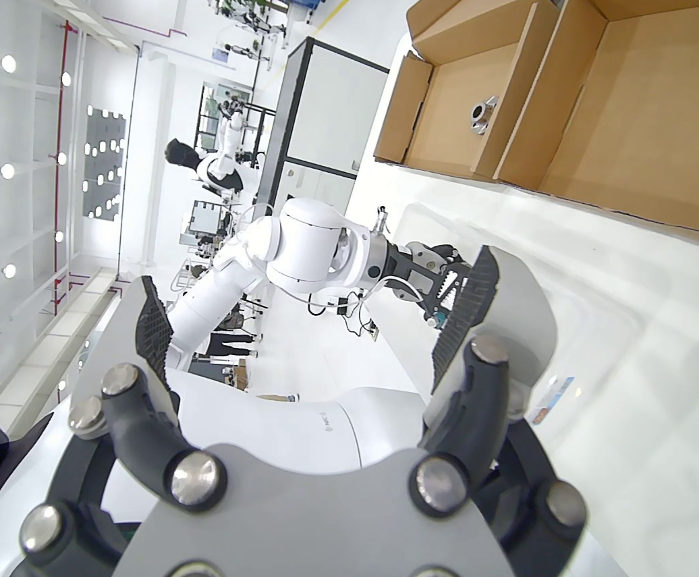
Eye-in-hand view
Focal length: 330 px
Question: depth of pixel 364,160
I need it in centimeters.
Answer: 85.4 cm

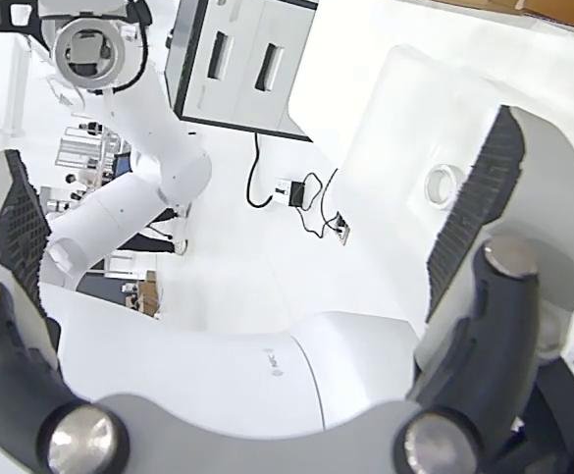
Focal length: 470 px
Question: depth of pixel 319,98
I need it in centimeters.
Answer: 81.1 cm

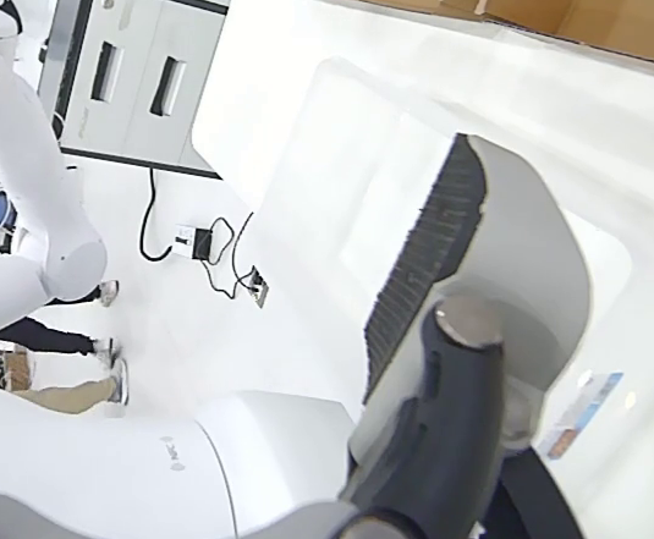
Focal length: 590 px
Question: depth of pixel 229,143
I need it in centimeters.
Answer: 81.5 cm

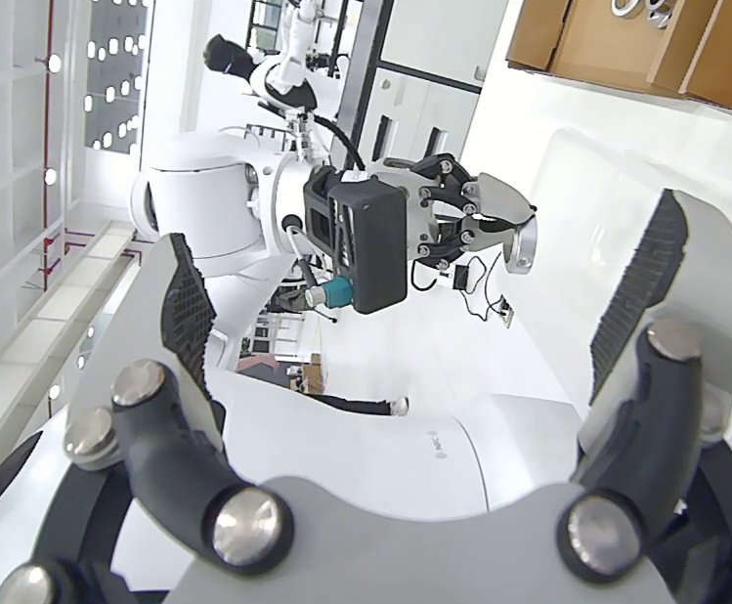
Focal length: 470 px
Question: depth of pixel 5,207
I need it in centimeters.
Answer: 527.2 cm

